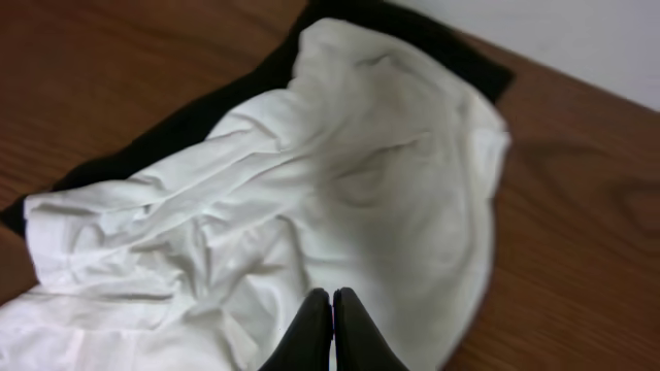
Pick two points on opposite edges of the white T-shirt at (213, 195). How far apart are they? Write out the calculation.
Real size ≈ 35.8 cm
Edge pixels: (35, 195), (491, 195)
Size in pixels = 491 − 35 = 456 px
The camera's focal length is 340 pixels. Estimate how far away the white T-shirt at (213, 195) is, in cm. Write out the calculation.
Distance = focal length × real size ÷ size in pixels = 340 × 35.8 ÷ 456 = 26.7 cm
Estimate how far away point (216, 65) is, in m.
0.318
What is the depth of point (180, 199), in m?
0.261
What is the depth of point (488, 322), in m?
0.277
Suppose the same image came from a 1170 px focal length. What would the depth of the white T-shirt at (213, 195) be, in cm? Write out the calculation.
Distance = focal length × real size ÷ size in pixels = 1170 × 35.8 ÷ 456 = 91.9 cm
